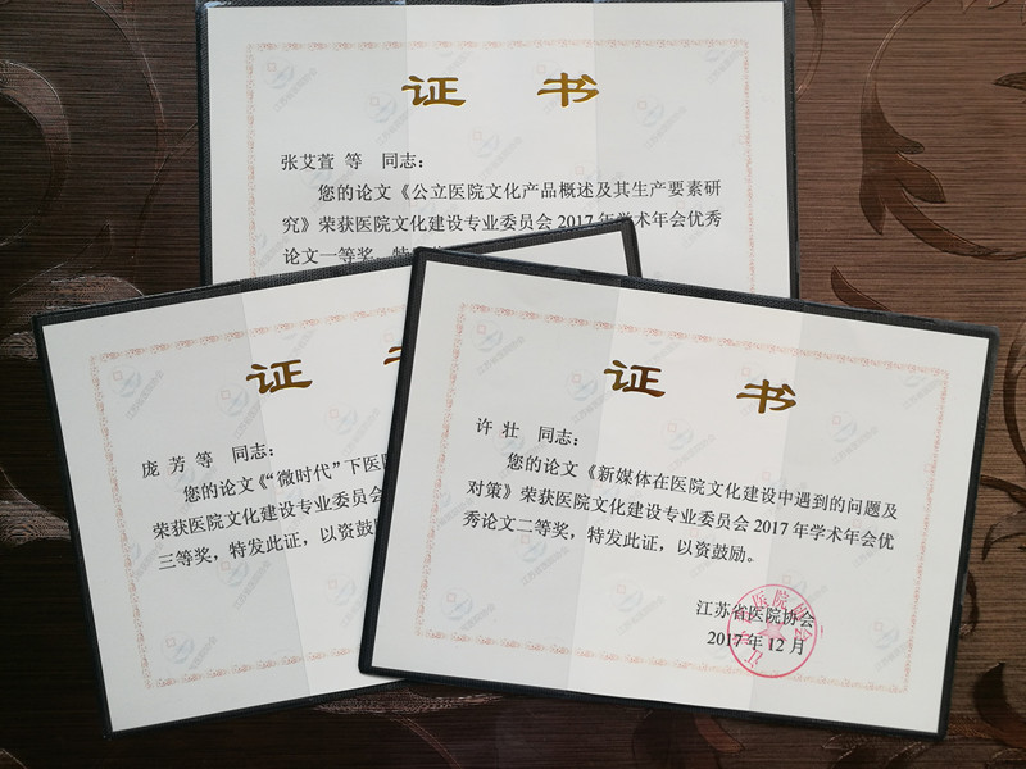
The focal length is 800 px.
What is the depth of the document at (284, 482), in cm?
41.0
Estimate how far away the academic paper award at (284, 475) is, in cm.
41.0
